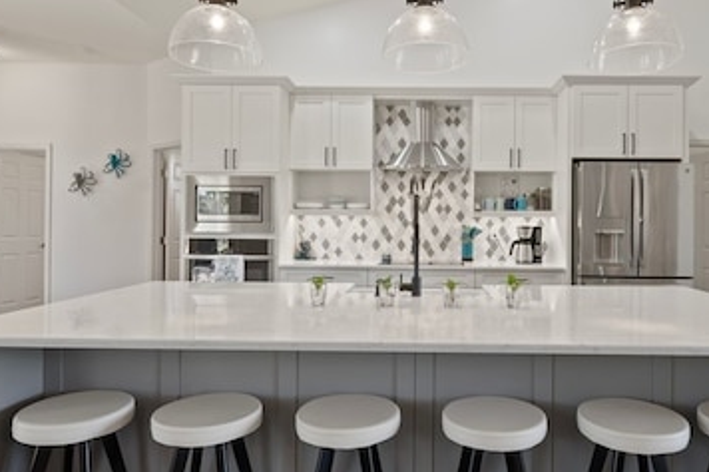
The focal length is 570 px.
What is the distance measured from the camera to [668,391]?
1985 millimetres

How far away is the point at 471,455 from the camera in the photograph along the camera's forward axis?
1872 millimetres

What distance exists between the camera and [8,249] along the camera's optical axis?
6939 millimetres

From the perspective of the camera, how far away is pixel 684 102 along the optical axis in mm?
4495

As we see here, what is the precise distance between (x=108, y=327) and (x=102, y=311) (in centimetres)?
37

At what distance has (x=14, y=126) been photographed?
6650 mm

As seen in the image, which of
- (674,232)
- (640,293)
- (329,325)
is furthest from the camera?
(674,232)

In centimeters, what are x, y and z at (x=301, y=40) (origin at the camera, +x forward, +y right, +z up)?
(546, -46, 183)

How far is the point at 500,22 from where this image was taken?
5.23 meters

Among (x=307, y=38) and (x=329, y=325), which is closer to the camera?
(x=329, y=325)

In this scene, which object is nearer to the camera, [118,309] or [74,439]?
[74,439]

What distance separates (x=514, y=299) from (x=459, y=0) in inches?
151

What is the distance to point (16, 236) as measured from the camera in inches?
276

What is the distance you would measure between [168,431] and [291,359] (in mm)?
493

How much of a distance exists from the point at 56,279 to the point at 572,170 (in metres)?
5.48

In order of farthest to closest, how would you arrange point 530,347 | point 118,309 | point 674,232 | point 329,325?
point 674,232
point 118,309
point 329,325
point 530,347

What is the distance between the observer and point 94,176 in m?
6.54

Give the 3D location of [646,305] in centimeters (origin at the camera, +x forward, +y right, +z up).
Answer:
(233, 125, -30)

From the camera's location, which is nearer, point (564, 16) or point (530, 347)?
point (530, 347)

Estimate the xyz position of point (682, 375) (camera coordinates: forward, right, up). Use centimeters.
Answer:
(198, 120, -51)

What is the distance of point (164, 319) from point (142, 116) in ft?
16.3

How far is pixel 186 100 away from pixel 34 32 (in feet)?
5.51

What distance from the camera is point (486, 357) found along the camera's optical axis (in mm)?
2039
